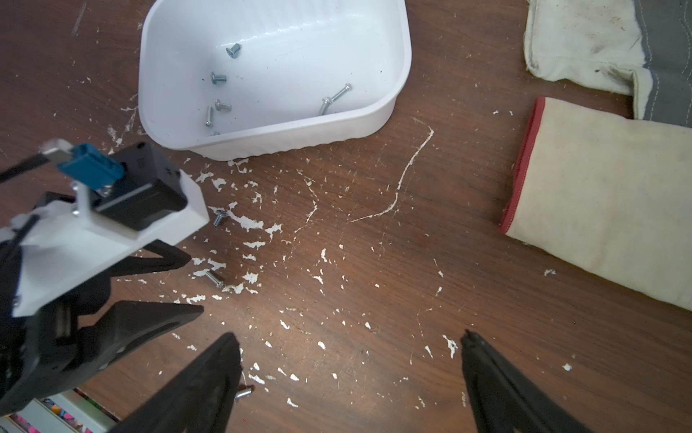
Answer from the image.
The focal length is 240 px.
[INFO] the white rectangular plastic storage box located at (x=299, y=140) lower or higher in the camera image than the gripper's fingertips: higher
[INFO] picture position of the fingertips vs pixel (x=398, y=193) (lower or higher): lower
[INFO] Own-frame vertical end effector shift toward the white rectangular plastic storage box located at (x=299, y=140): up
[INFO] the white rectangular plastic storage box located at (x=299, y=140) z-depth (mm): 229
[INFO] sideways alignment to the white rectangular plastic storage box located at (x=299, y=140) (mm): left 48
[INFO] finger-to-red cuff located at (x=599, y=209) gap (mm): 238
